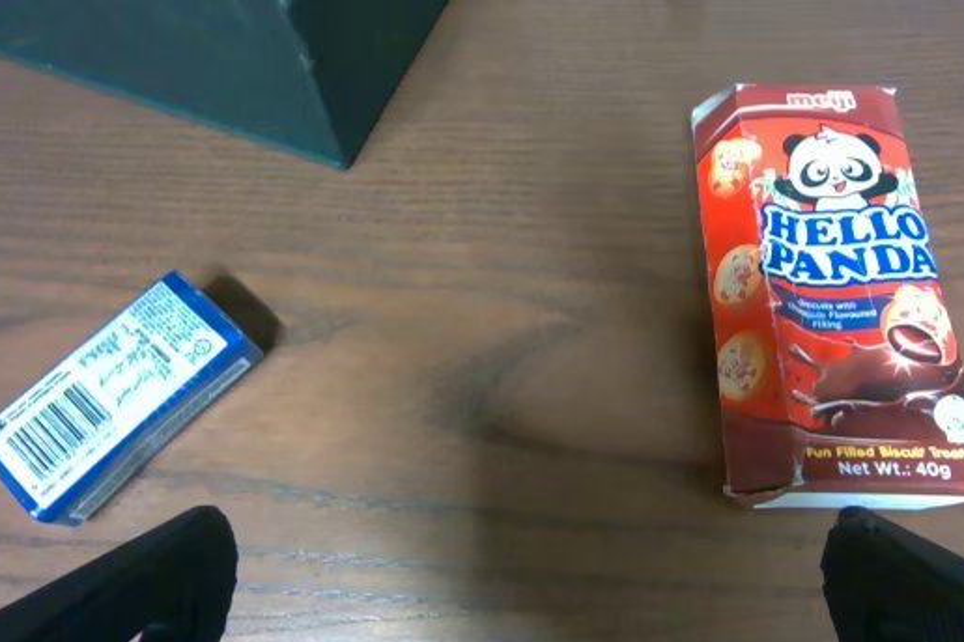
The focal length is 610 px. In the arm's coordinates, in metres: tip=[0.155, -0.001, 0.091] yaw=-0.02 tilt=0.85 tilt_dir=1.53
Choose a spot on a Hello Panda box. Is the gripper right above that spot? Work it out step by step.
Hello Panda box: pixel (845, 400)
Where the gripper would land: (518, 579)
Offset right in the image ≈ 0.092 m
Offset up in the image ≈ 0.046 m
Image right, in the arm's axes = (cos(yaw), sin(yaw)) = (cos(-0.02), sin(-0.02)) = (1.000, -0.020)
Image up, in the arm's axes = (-sin(yaw), cos(yaw)) = (0.020, 1.000)
Move = offset right × image right + offset up × image up = 0.092 × (1.000, -0.020) + 0.046 × (0.020, 1.000) = (0.093, 0.044) m
Target = tip + move = (0.155, -0.001) + (0.093, 0.044) = (0.248, 0.043) m
Distance to move = √(0.093² + 0.044²) = 0.103 m
Lined up (within 0.02 m)? 0.103 ≥ 0.02, so no
